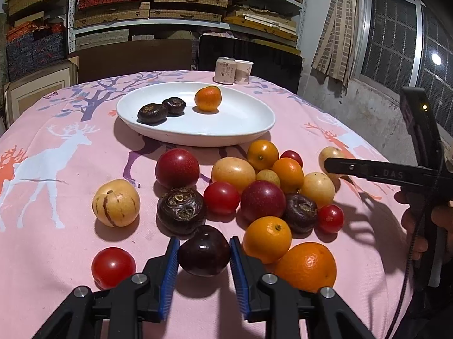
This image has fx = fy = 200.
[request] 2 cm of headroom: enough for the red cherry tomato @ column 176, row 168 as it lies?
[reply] No.
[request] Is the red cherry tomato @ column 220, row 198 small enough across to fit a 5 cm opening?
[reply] Yes.
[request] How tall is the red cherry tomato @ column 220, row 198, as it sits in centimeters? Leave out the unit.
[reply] 2.0
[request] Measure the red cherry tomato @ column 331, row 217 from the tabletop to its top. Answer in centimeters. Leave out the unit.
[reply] 2.2
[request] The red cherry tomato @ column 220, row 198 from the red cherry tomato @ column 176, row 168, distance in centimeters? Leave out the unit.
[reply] 4.6
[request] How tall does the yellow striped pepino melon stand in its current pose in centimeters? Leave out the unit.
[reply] 3.0
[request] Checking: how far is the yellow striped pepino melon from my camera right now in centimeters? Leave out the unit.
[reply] 12.9
